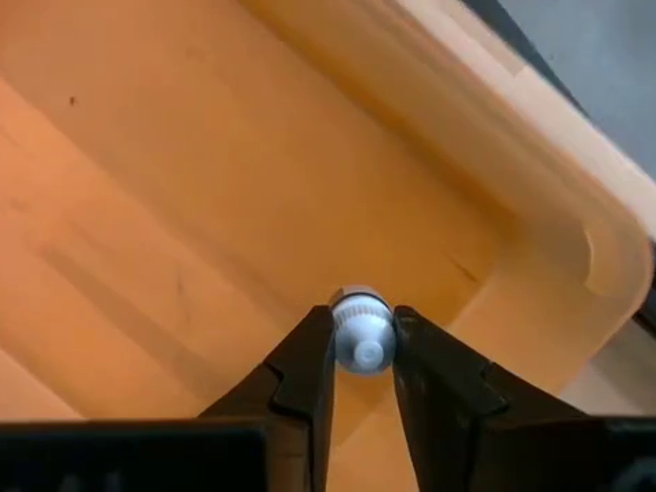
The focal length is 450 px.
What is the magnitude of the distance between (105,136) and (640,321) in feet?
0.730

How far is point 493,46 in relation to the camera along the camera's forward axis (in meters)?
0.168

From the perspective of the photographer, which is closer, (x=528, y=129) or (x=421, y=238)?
(x=528, y=129)

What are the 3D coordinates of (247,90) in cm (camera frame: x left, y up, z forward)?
(3.1, 6.0, 17.2)

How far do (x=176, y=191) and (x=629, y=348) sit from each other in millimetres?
190

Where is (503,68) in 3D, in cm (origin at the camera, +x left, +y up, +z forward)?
(-6.6, 6.7, 16.9)

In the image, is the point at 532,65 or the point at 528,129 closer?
the point at 528,129

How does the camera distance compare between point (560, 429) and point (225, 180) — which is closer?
point (560, 429)

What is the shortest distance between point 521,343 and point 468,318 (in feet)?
0.072

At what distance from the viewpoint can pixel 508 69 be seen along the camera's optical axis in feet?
0.554

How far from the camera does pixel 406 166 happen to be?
0.173 meters

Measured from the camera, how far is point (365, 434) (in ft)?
0.590

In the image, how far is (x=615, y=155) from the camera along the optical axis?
0.170 m

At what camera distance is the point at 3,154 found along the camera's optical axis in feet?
0.571

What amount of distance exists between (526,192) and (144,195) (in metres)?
0.139

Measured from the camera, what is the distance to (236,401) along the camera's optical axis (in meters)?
0.062

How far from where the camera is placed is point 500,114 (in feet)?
0.382

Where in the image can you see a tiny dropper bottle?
(361, 333)
